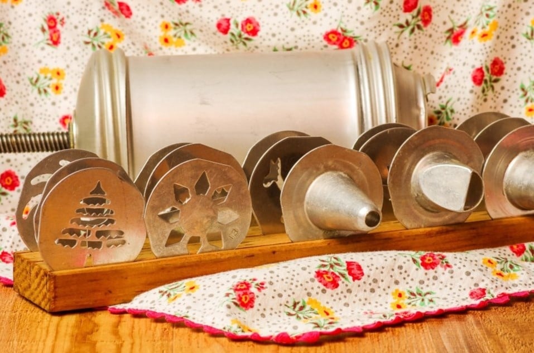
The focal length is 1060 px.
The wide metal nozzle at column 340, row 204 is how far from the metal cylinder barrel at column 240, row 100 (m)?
Roughly 0.089 meters.
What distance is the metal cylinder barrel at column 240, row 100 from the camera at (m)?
Roughly 0.452 meters.
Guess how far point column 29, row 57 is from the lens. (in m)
Roughly 0.508 meters.
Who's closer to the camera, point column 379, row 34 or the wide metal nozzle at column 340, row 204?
The wide metal nozzle at column 340, row 204.
